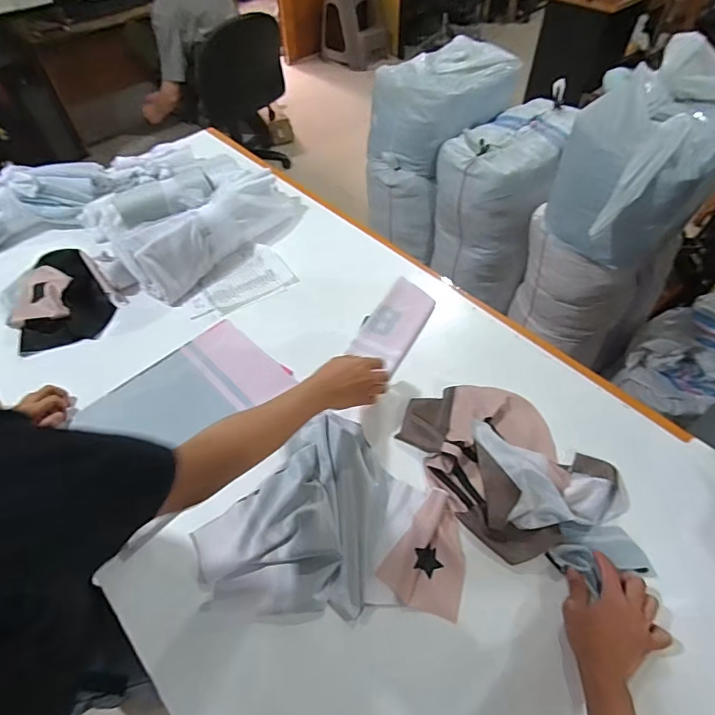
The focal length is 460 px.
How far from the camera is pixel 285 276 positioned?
3.237ft

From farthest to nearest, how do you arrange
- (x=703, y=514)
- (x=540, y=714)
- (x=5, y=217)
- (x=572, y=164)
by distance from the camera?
(x=572, y=164), (x=5, y=217), (x=703, y=514), (x=540, y=714)

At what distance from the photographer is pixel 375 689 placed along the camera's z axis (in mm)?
561

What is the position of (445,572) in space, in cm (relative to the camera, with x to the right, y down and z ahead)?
(11.9, 29.3, 63.1)

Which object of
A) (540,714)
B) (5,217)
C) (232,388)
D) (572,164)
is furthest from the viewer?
(572,164)

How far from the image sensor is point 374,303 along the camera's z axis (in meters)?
0.935

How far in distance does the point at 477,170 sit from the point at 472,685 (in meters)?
1.258

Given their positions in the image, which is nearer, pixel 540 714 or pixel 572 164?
pixel 540 714

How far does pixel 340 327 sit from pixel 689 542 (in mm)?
639

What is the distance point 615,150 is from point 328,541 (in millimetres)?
1084

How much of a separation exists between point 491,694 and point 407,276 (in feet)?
2.325

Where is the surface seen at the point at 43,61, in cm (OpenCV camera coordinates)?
(-144.5, -136.3, 213.5)

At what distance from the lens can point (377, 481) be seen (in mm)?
692

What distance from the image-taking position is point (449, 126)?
1426 mm

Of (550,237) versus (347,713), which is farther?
(550,237)

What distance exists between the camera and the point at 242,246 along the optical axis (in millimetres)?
1032

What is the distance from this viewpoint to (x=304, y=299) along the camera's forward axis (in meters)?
0.951

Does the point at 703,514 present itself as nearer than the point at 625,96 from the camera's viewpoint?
Yes

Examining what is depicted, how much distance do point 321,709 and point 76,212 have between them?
108.1 cm

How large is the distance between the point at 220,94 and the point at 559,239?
2.033m

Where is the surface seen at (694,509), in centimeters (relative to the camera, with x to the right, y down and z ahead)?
(47.7, 21.6, 65.7)

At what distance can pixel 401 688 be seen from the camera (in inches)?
22.14

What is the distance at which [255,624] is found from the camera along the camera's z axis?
0.593 meters
